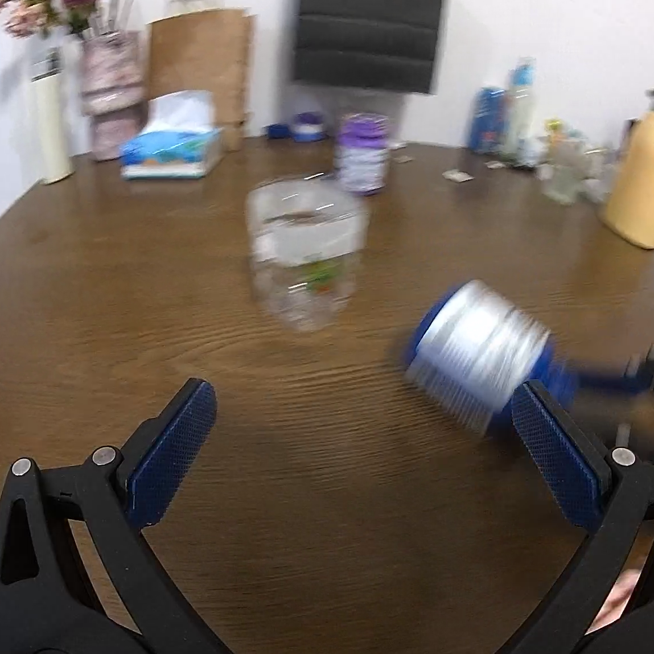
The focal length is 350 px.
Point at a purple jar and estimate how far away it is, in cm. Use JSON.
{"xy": [360, 160], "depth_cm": 41.7}
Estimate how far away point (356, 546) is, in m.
0.133
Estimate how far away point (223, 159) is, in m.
0.512
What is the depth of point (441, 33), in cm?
48.3
